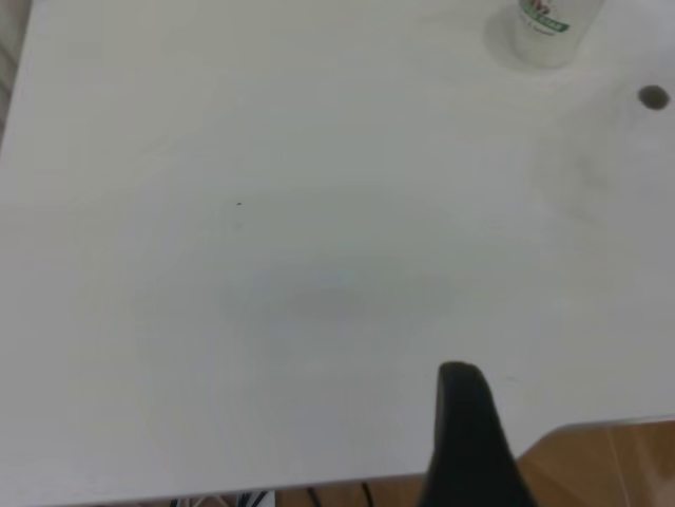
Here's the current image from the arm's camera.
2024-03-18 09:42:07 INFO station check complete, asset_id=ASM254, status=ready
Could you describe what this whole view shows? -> A mostly bare white tabletop fills the view, with a pale container bearing a green and white label partly visible at the top and a dark round spot near the right edge. A black finger-like part reaches in from the bottom, and a brown surface and some dark cables show below the table's edge.
How far is the spot at (426, 457) to the cup @ (548, 26)? -> 365 mm.
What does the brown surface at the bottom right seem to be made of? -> Wood, or something wood-like
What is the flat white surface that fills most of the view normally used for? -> It looks like a tabletop, which is used for putting things on or working at.
how far away is the spot at (126, 29) from the camera in this shot -> 636 mm.
Camera-to-spot at (193, 372) range? -> 484 mm.
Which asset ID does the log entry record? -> ASM254
Which has the larger distance to the camera, the cup @ (548, 26) or the spot at (426, 457)? -> The cup @ (548, 26).
